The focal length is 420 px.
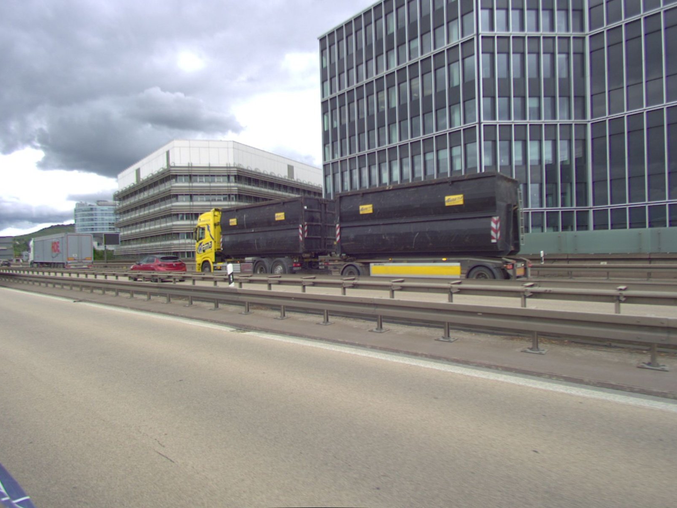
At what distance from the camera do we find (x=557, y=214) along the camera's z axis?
42.3 feet

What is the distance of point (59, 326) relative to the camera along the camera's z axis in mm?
9715

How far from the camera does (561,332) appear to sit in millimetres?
5522

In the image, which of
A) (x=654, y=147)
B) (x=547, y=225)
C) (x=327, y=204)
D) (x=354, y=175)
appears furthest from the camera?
(x=354, y=175)

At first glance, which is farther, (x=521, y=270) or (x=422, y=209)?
(x=422, y=209)

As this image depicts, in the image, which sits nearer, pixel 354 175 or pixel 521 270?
pixel 521 270

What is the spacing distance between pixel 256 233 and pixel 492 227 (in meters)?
11.6

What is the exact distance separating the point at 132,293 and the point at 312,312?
328 inches

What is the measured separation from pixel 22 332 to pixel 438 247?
39.2 ft

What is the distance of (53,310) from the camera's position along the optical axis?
12957mm

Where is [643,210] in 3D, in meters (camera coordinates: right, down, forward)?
(28.27, -3.96, 40.38)

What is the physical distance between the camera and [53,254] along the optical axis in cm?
4410

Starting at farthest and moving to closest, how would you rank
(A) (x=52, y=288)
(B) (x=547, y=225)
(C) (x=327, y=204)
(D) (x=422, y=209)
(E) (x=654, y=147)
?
(E) (x=654, y=147) → (A) (x=52, y=288) → (C) (x=327, y=204) → (D) (x=422, y=209) → (B) (x=547, y=225)

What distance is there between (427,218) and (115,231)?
179 ft

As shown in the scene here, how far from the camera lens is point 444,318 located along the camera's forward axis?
6.49 metres

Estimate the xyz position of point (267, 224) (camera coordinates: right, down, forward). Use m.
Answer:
(-3.44, -1.41, 20.31)

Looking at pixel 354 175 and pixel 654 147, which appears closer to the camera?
pixel 654 147

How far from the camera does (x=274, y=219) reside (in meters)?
19.9

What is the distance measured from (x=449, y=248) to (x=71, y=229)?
3942 cm

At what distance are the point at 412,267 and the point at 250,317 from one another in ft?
23.5

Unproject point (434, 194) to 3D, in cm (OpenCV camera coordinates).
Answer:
(328, -197, 1462)

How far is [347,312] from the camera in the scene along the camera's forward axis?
7797 millimetres

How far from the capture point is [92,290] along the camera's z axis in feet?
62.0
